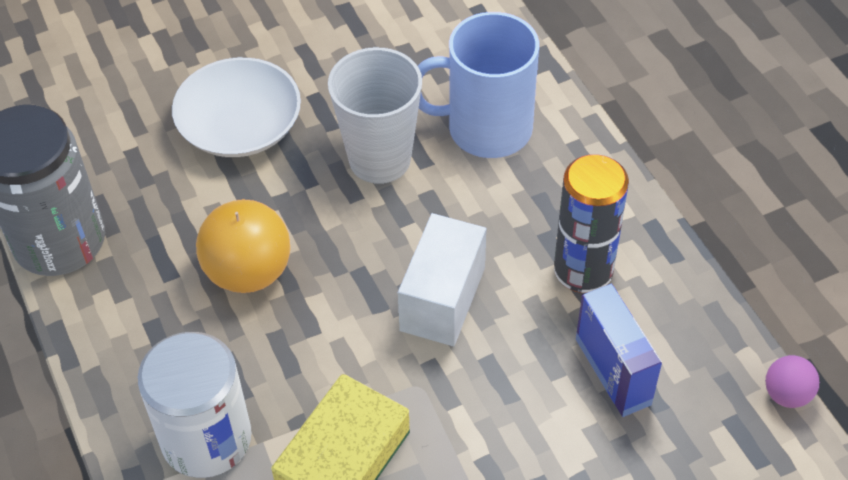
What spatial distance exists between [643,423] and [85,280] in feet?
1.653

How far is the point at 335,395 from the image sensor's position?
110.0 cm

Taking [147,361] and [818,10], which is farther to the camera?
[818,10]

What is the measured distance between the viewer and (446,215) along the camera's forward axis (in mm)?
1255

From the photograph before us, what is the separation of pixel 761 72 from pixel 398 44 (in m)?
1.389

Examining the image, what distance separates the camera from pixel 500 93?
4.007 ft

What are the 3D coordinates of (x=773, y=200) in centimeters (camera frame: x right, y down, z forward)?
(61.7, -7.0, 241.5)

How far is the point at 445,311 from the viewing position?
113.1 cm

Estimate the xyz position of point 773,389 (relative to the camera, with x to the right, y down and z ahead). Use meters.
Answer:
(0.284, 0.121, 1.112)

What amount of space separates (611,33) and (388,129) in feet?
5.059

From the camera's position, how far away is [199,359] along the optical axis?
1037 mm

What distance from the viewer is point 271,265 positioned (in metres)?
1.166

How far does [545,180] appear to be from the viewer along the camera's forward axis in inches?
50.28

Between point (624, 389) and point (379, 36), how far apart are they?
48.4 centimetres

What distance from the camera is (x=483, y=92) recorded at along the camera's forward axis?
1222 mm

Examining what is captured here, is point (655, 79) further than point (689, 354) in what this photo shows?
Yes

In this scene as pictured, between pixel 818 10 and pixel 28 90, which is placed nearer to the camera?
pixel 28 90
